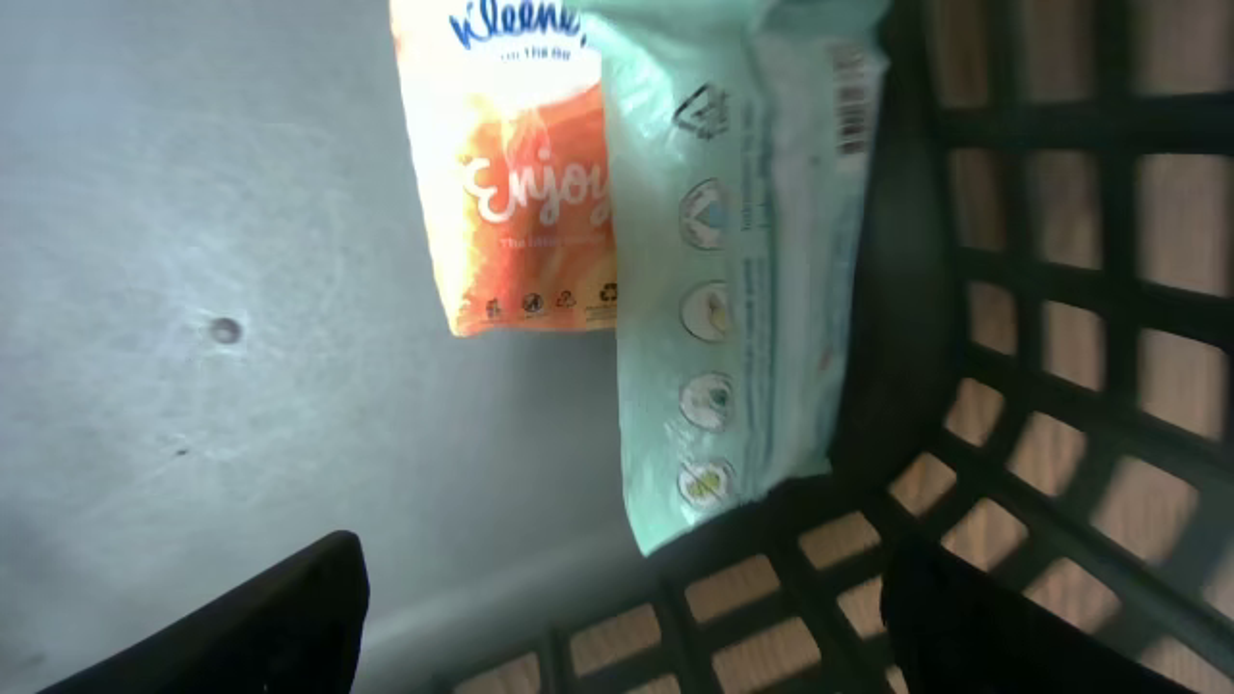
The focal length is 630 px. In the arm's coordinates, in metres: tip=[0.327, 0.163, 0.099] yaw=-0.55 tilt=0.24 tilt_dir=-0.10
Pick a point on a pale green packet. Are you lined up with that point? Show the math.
Pale green packet: at (743, 78)
Where the gripper would land: (554, 374)
Offset right in the picture ~ 0.033 m
Offset up in the picture ~ 0.072 m
Picture right, in the arm's axes = (cos(yaw), sin(yaw)) = (cos(-0.55), sin(-0.55)) = (0.853, -0.523)
Picture up, in the arm's axes = (-sin(yaw), cos(yaw)) = (0.523, 0.853)
Move = offset right * picture right + offset up * picture up = 0.033 * (0.853, -0.523) + 0.072 * (0.523, 0.853) = (0.066, 0.044) m
Goal = tip + move = (0.327, 0.163) + (0.066, 0.044) = (0.393, 0.207) m
Distance to move = sqrt(0.066**2 + 0.044**2) = 0.079 m
Lined up (within 0.02 m)? 0.079 >= 0.02, so no
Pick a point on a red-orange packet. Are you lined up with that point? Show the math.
Red-orange packet: at (498, 64)
Where the gripper would land: (554, 374)
Offset right in the picture ~ -0.011 m
Offset up in the picture ~ 0.074 m
Picture right, in the arm's axes = (cos(yaw), sin(yaw)) = (cos(-0.55), sin(-0.55)) = (0.853, -0.523)
Picture up, in the arm's axes = (-sin(yaw), cos(yaw)) = (0.523, 0.853)
Move = offset right * picture right + offset up * picture up = -0.011 * (0.853, -0.523) + 0.074 * (0.523, 0.853) = (0.029, 0.069) m
Goal = tip + move = (0.327, 0.163) + (0.029, 0.069) = (0.356, 0.232) m
Distance to move = sqrt(0.029**2 + 0.069**2) = 0.075 m
Lined up (within 0.02 m)? 0.075 >= 0.02, so no
